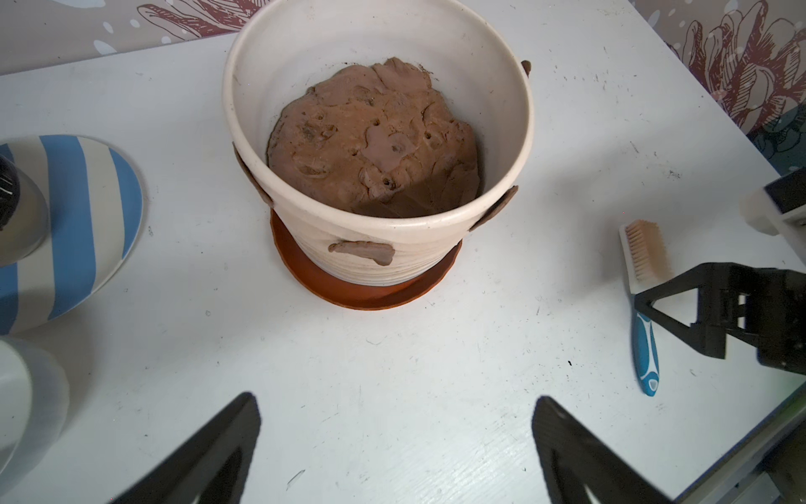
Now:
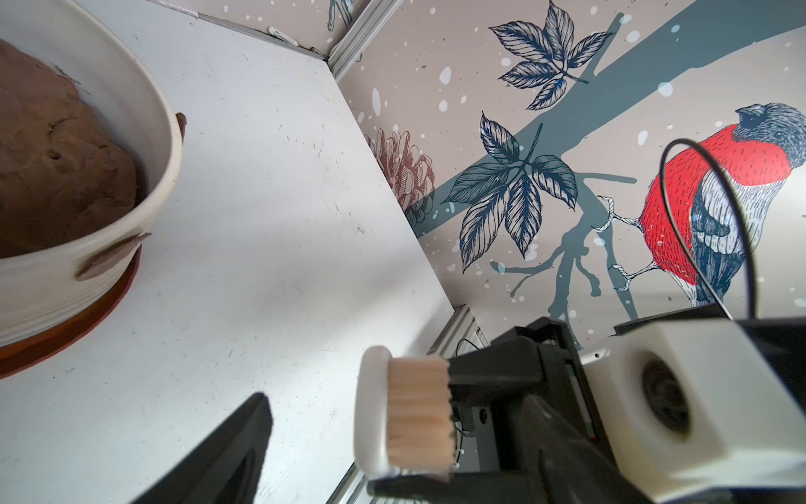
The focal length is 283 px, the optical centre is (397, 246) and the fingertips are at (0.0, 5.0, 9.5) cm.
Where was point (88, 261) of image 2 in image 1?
[484, 213]
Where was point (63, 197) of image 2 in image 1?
[438, 167]
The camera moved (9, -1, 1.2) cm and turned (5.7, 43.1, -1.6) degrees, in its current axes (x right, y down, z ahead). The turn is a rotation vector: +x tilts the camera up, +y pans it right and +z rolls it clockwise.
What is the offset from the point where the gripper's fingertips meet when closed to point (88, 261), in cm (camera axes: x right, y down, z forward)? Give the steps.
Same point in image 1: (484, 213)
Lens distortion: small
With the camera's turn undone = (484, 213) rotated by (-5.7, -43.1, 1.6) degrees = (259, 241)
Shift in x = 259 − 88 = 171 px
Pixels from centre = 259 − 397 = -138 px
Depth = (focal length × move right − pixels from centre × move ahead) / shift = (283 × 9 − (-138) × 1.2) / 171 = (2547 − (-165.6)) / 171 = 2712.6 / 171 = 15.9 cm
Right of the camera = (x − centre x) × depth / focal length = (88 − 397) × 15.9 / 283 = -17.4 cm
Down from the camera = (y − centre y) × depth / focal length = (261 − 246) × 15.9 / 283 = 0.8 cm
Offset = (right, down, depth) − fingertips = (-17.4, 0.8, 15.9) − (0.0, 5.0, 9.5) = (-17.4, -4.2, 6.4) cm
Would the fingertips close on that exact spot? no
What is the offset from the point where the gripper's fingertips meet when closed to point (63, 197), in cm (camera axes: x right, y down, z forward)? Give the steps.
Same point in image 1: (438, 167)
Lens distortion: small
With the camera's turn undone = (438, 167) rotated by (-5.7, -43.1, 1.6) degrees = (204, 183)
Shift in x = 204 − 63 = 141 px
Pixels from centre = 204 − 397 = -193 px
Depth = (focal length × move right − pixels from centre × move ahead) / shift = (283 × 9 − (-193) × 1.2) / 141 = (2547 − (-231.6)) / 141 = 2778.6 / 141 = 19.7 cm
Right of the camera ≈ -23.4 cm
Down from the camera ≈ -3.2 cm
Offset = (right, down, depth) − fingertips = (-23.4, -3.2, 19.7) − (0.0, 5.0, 9.5) = (-23.4, -8.2, 10.2) cm
Would the fingertips close on that exact spot? no
